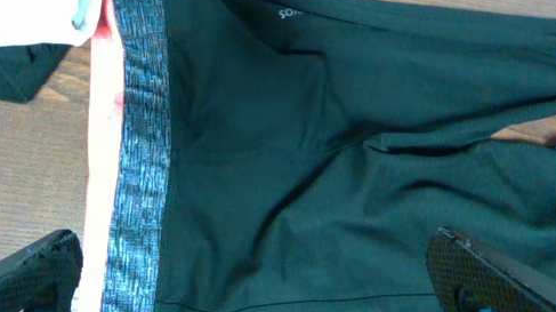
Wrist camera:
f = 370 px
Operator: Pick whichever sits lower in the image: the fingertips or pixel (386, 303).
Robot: Pixel (386, 303) is lower in the image.
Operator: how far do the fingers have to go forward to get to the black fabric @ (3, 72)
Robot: I'd say 19.1cm.
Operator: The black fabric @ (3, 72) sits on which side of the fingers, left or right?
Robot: That's left.
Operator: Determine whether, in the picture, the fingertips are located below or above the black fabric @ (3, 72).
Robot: In the picture, the fingertips are below the black fabric @ (3, 72).
